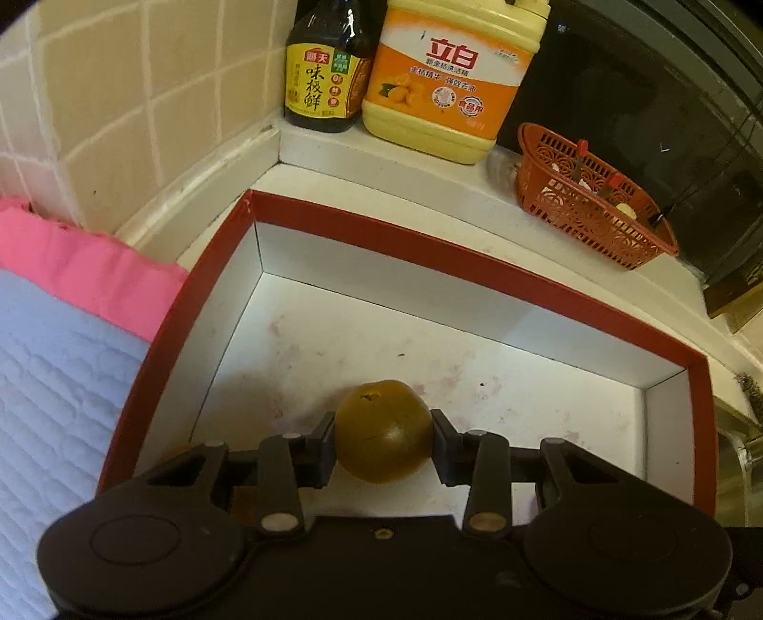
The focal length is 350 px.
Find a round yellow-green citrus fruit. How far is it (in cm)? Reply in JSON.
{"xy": [383, 430], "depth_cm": 12.5}
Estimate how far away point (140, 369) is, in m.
0.11
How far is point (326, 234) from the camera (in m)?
0.17
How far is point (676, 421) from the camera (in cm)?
17.9
